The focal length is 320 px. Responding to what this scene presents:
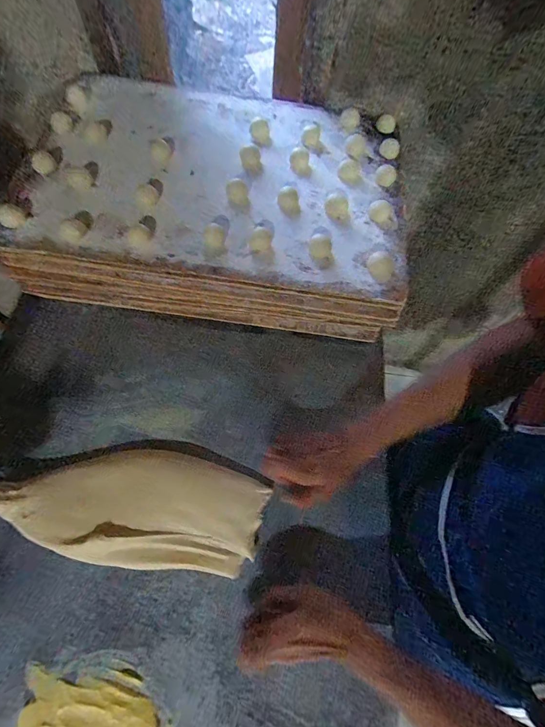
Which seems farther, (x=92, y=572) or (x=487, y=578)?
(x=92, y=572)

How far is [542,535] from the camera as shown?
345 mm

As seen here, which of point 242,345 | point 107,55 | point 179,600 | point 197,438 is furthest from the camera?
point 107,55

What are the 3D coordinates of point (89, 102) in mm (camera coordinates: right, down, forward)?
(-336, -475, 600)

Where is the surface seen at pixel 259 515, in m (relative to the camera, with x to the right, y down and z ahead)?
(-0.019, 0.202, 0.423)

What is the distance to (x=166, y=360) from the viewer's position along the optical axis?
20.66 inches

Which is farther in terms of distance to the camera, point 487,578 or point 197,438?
point 197,438

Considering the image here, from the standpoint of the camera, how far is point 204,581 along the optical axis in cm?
39.6

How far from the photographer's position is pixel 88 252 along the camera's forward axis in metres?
0.46

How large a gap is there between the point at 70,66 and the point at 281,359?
715 mm

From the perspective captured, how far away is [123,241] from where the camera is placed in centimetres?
46.7

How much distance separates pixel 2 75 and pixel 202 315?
0.71 m

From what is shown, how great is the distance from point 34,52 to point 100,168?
1.203 ft

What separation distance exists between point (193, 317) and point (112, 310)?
0.14 meters

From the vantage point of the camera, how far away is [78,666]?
1.157 feet

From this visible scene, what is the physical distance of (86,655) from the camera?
0.36 metres

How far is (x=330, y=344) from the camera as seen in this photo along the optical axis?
0.55 metres

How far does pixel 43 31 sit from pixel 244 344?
70.1 centimetres

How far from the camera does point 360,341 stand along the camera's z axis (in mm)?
548

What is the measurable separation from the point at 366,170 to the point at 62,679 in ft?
2.69

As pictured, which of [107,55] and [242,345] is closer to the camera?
[242,345]

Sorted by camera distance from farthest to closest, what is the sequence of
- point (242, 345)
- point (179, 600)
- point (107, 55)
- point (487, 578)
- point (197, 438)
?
point (107, 55), point (242, 345), point (197, 438), point (179, 600), point (487, 578)

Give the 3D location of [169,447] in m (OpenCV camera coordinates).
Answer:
(-0.150, 0.122, 0.462)
